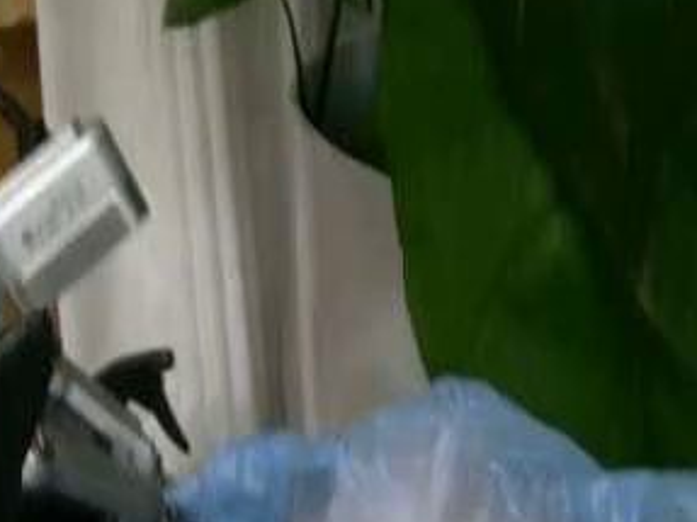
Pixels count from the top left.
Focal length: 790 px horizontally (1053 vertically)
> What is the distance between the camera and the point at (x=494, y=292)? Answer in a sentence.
Relative to the camera, the point at (x=494, y=292) sits at a depth of 26.8 cm.
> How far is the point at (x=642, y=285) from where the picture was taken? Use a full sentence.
The distance between the camera and the point at (x=642, y=285) comes out to 23.6 cm.
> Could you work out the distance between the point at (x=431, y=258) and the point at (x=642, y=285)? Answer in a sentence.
The segment joining the point at (x=431, y=258) and the point at (x=642, y=285) has a length of 7.1 cm.
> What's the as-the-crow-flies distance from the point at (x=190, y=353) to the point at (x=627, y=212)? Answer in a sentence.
A string stretched from the point at (x=190, y=353) to the point at (x=627, y=212) would measure 55.7 cm.
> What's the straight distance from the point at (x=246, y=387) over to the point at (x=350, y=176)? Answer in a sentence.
The real-world distance between the point at (x=246, y=387) and the point at (x=350, y=176) is approximately 38.9 cm.
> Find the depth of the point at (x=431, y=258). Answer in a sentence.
The camera is separated from the point at (x=431, y=258) by 27.6 cm.
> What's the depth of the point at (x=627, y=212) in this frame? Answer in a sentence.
From the look of it, the point at (x=627, y=212) is 23.6 cm from the camera.
